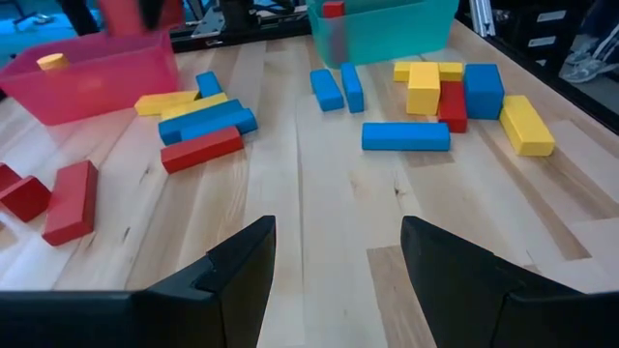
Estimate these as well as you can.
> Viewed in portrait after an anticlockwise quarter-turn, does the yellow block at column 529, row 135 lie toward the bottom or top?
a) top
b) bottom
a) top
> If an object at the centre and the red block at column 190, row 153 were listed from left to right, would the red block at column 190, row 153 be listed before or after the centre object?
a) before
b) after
a) before
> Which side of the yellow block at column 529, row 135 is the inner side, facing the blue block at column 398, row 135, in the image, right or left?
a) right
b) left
b) left
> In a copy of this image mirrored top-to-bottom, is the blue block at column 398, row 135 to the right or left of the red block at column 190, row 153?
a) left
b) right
b) right
